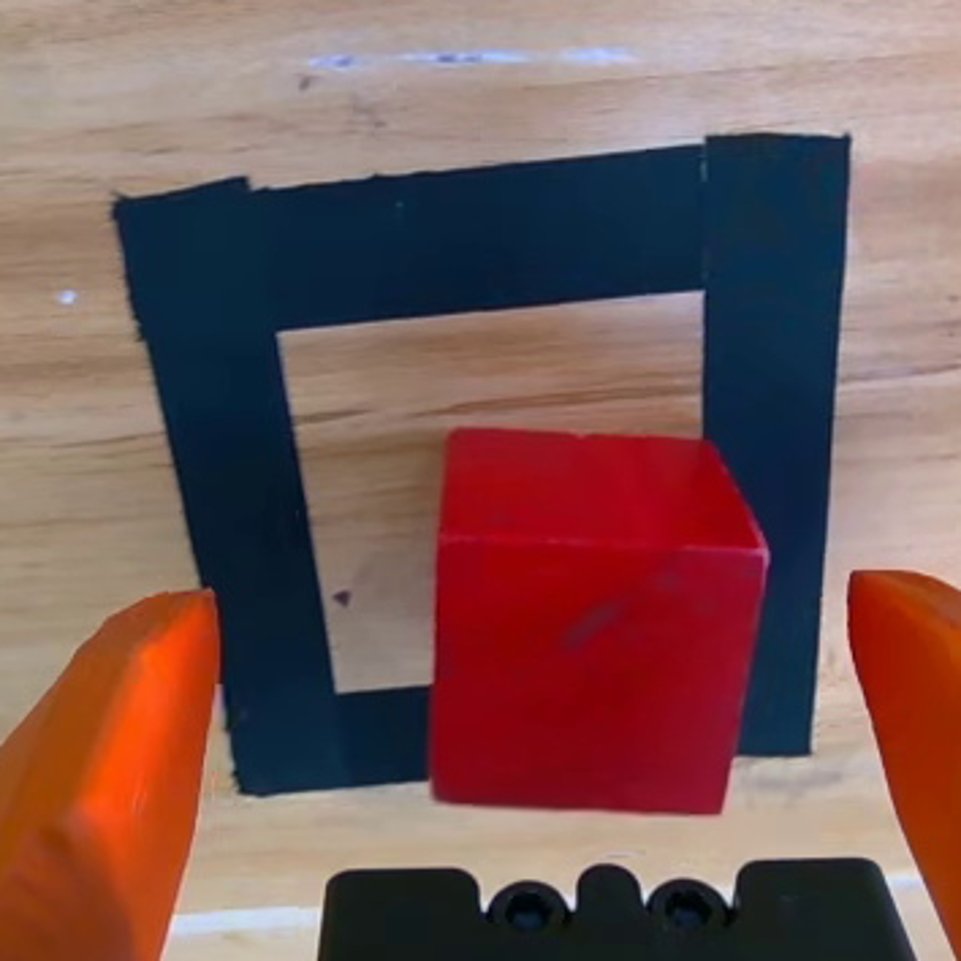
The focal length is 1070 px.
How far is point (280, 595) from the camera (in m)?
0.176
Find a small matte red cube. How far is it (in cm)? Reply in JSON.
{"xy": [601, 560], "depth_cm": 12.7}
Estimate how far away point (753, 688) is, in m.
0.183
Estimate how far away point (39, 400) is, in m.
0.163
